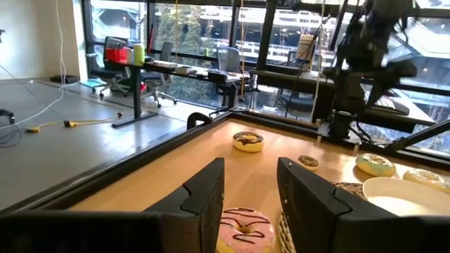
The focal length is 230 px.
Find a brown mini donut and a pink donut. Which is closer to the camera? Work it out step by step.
Brown mini donut: at (305, 158), depth: about 55.0 cm
Pink donut: at (246, 230), depth: about 29.1 cm
Comparison: 29.1 < 55.0
Closer to the camera: pink donut
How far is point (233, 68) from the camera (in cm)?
312.6
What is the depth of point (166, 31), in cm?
347.1
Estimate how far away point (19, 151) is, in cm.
197.7
